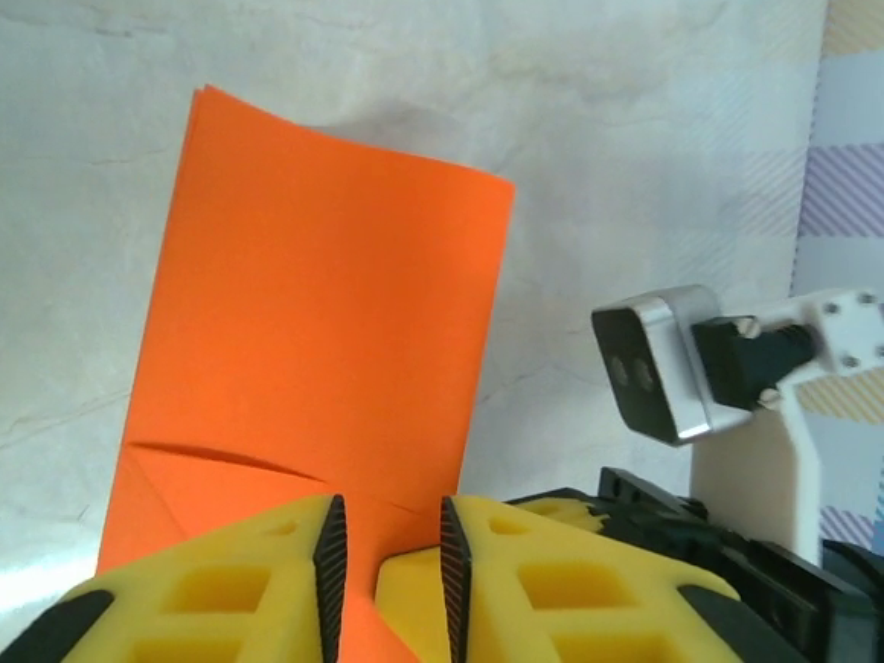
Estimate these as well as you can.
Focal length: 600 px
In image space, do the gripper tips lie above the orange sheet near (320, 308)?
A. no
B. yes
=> A.
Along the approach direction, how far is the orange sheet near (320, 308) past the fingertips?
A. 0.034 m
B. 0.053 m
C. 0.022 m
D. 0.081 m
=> D.
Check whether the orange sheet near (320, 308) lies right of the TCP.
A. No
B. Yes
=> A.
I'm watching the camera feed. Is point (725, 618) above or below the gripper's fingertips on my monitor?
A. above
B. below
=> B.
